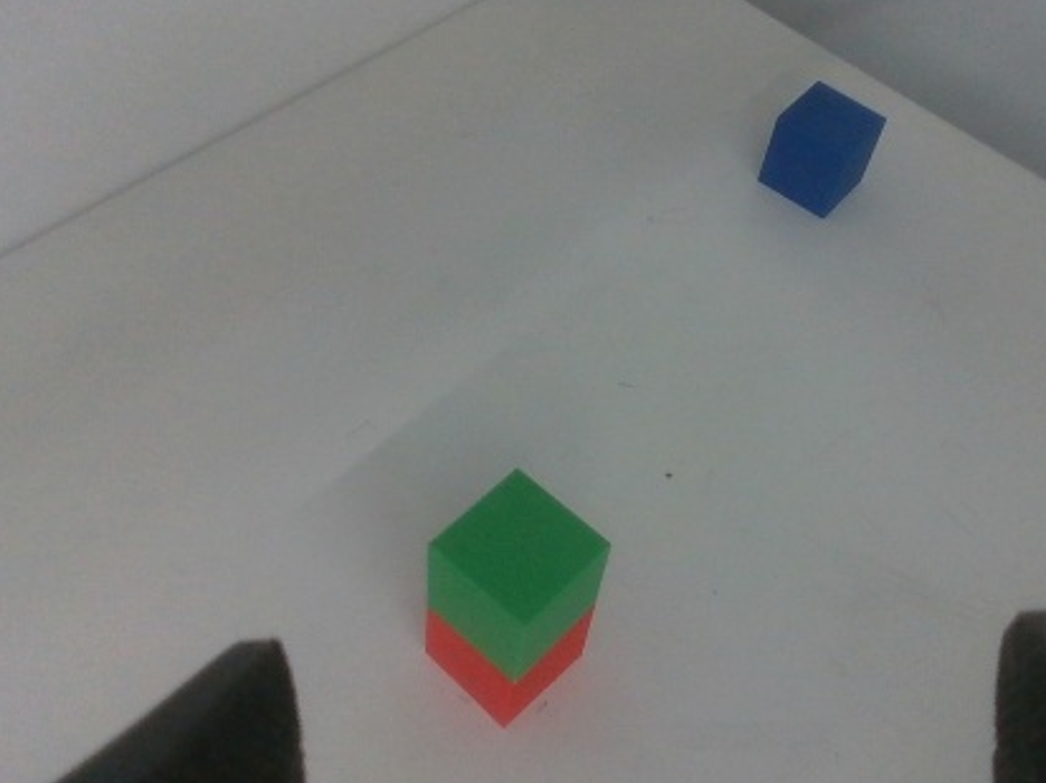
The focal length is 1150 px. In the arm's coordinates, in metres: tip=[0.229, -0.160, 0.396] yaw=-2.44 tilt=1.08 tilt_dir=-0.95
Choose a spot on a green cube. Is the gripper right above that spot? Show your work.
Green cube: at (517, 558)
Going straight down, the gripper lands: below the image
Gap right in the image ≈ -0.007 m
Gap up in the image ≈ 0.181 m
Image right, in the arm's axes = (cos(yaw), sin(yaw)) = (cos(-2.44), sin(-2.44)) = (-0.764, -0.645)
Image up, in the arm's axes = (-sin(yaw), cos(yaw)) = (0.645, -0.764)
Move = gap right · image right + gap up · image up = -0.007 · (-0.764, -0.645) + 0.181 · (0.645, -0.764) = (0.122, -0.134) m
Goal = tip + move = (0.229, -0.160) + (0.122, -0.134) = (0.351, -0.294) m
Distance to move = √(0.122² + (-0.134)²) = 0.181 m
Lined up (within 0.02 m)? 0.181 ≥ 0.02, so no
